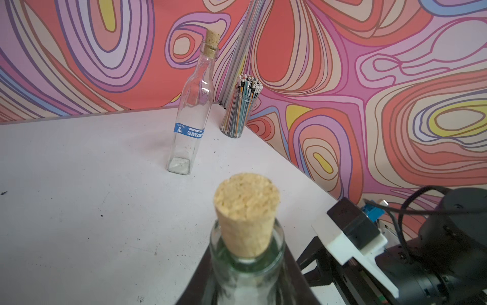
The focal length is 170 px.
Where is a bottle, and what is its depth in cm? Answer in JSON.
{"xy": [196, 98], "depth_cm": 29.8}
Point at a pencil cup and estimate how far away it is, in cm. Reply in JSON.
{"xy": [239, 107], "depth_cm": 54.6}
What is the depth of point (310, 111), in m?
0.635
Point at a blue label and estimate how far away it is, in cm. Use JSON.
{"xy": [190, 131], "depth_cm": 32.6}
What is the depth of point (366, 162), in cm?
57.5
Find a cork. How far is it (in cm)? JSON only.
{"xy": [212, 39], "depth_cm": 26.6}
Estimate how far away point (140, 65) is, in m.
0.472
